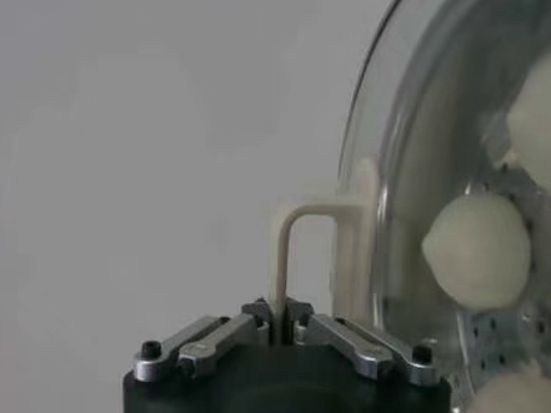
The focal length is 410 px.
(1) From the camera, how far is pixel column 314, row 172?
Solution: Its depth is about 0.516 m.
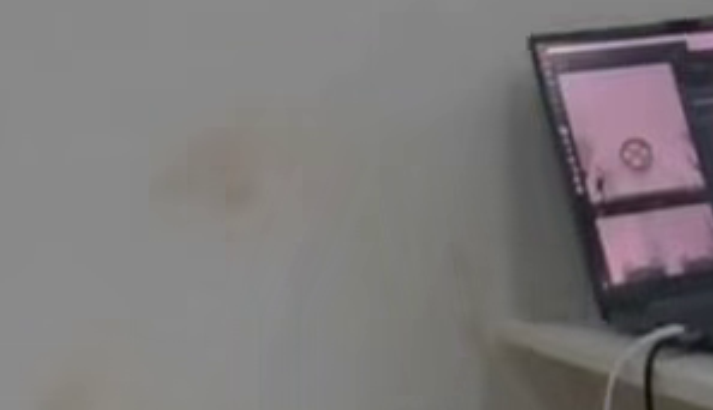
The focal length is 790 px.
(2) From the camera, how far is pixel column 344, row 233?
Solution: Its depth is about 0.707 m.
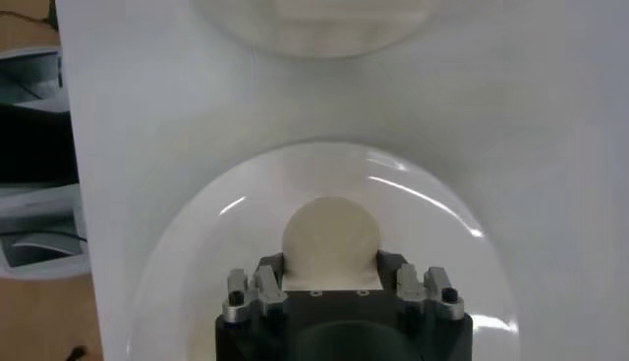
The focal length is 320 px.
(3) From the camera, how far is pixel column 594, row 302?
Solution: Its depth is about 0.300 m.
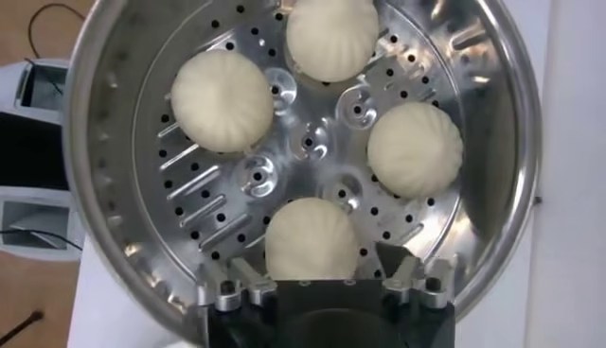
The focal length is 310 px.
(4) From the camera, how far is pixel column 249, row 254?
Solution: Its depth is about 0.254 m.
